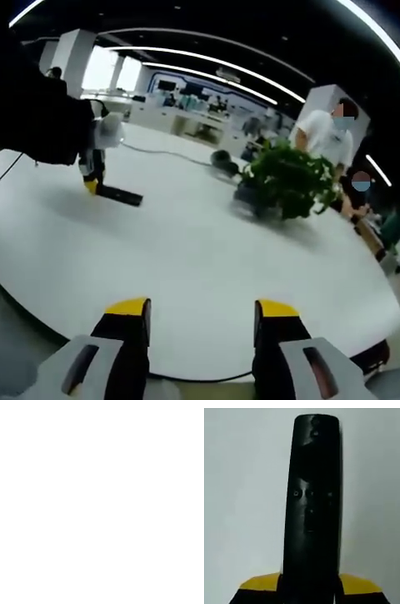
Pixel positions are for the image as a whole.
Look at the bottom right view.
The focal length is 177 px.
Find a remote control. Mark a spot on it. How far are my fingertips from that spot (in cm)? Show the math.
Where the fingertips would meet: pixel (308, 555), depth ≈ 12.4 cm
Remote control: pixel (310, 510), depth ≈ 11.3 cm
Forward = object depth - fingertip depth = 11.3 - 12.4 = -1.1 cm
Right of the fingertips ≈ 0.1 cm
Down from the fingertips ≈ -3.5 cm
Total distance = sqrt(forward^2 + right^2 + down^2) = sqrt((-1.1)^2 + 0.1^2 + (-3.5)^2) = 3.7 cm
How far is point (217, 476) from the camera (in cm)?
14.3
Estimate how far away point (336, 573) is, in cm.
10.8
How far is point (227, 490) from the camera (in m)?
0.139
